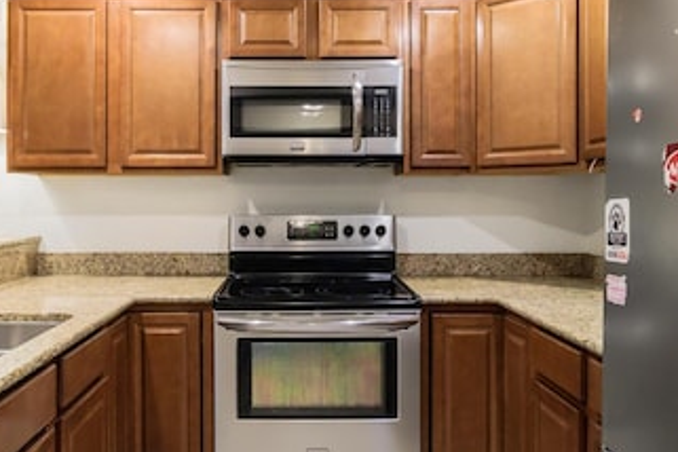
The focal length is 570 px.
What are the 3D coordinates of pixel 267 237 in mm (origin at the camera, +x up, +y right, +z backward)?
(-58, -357, -2701)

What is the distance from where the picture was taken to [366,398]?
217 cm

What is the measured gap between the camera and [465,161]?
2607 millimetres

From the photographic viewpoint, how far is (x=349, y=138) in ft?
8.17

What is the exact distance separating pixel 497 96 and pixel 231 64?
1161 mm

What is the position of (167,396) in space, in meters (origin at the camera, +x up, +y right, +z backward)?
(-0.66, -0.67, -2.14)

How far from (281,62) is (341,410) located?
1.47 metres

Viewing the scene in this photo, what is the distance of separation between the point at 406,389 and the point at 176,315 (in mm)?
931

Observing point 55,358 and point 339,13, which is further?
point 339,13

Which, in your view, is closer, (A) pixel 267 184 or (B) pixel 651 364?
(B) pixel 651 364

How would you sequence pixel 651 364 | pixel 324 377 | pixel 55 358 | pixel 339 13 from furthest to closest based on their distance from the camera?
pixel 339 13, pixel 324 377, pixel 55 358, pixel 651 364

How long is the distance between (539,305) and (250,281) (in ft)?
4.06

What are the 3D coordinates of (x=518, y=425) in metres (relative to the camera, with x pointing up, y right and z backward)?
(-0.73, 0.64, -2.11)

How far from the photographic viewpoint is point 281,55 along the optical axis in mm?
2506

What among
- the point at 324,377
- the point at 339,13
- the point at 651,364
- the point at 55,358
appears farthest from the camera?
the point at 339,13

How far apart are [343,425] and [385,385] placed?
0.72 ft

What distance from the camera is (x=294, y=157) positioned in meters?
2.47

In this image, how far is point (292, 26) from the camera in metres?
2.51

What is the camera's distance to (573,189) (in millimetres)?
2938

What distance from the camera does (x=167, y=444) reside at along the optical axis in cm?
214

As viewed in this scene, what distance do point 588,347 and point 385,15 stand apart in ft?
5.49

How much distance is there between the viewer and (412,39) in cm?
258

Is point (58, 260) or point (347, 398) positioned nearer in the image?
point (347, 398)
